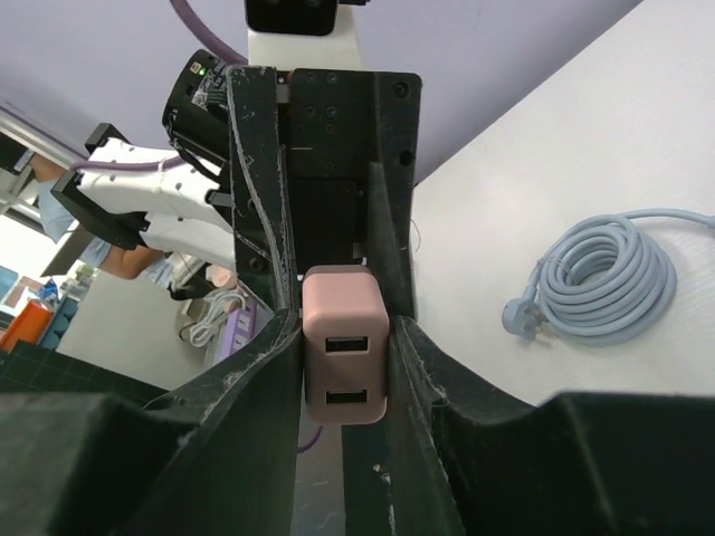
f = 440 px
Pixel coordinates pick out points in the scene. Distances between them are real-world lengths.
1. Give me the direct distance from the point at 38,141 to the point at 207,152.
54.4cm
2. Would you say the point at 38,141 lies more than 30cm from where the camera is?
Yep
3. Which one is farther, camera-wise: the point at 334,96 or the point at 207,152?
The point at 207,152
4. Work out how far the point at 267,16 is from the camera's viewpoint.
19.5cm
